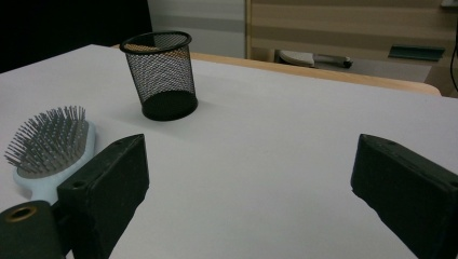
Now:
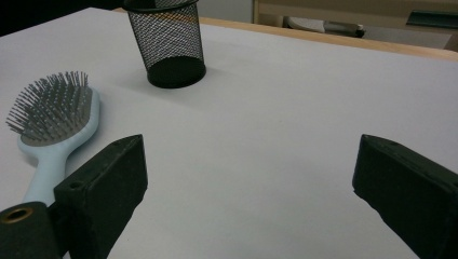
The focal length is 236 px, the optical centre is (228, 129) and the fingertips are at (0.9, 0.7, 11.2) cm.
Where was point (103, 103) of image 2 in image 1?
[98, 135]
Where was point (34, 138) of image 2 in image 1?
[29, 171]
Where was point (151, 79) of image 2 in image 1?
[146, 112]
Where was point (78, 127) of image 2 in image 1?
[73, 160]
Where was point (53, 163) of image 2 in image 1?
[46, 195]
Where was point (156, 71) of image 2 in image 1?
[150, 105]
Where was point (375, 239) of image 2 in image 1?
out of view
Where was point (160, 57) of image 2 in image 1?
[155, 92]
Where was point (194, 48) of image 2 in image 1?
[187, 83]
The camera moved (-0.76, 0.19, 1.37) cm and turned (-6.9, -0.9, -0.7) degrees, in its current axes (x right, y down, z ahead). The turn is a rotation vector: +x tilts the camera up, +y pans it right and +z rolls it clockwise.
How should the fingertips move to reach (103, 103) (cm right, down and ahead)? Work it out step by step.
Match in image 1: (98, 135)
Lens distortion: small
With the camera's turn undone = (98, 135) rotated by (6.9, 0.9, 0.7) degrees = (102, 105)
Disparity in y = 105 − 103 = 2 px, too small to triangulate
Estimated depth ≈ 28.9 cm
Right of the camera ≈ -15.5 cm
Down from the camera ≈ -3.2 cm
Offset = (right, down, depth) − fingertips = (-15.5, -3.2, 28.9) − (0.9, 0.7, 11.2) = (-16.4, -3.9, 17.7) cm
Would closing now pinch that exact spot? no
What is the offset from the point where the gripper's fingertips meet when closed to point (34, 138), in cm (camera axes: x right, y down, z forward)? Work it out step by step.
Match in image 1: (29, 171)
Lens distortion: small
With the camera's turn undone = (29, 171) rotated by (6.9, 0.9, 0.7) degrees = (38, 139)
Disparity in x = 38 − 34 = 4 px, too small to triangulate
Estimated depth ≈ 21.1 cm
Right of the camera ≈ -17.6 cm
Down from the camera ≈ 0.9 cm
Offset = (right, down, depth) − fingertips = (-17.6, 0.9, 21.1) − (0.9, 0.7, 11.2) = (-18.5, 0.2, 9.9) cm
Would closing now pinch that exact spot? no
